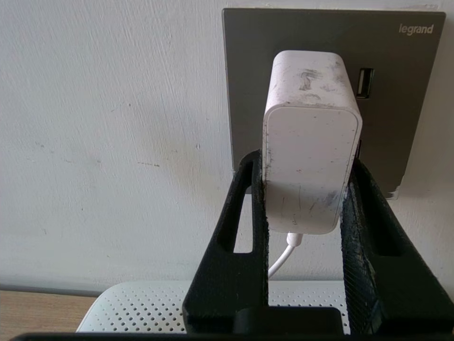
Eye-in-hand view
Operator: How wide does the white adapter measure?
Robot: 3.1 centimeters
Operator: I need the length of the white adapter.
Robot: 7.4 centimeters
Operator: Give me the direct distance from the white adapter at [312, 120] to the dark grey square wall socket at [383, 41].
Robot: 6.2 centimeters
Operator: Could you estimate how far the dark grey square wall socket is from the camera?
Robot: 13.0 centimeters
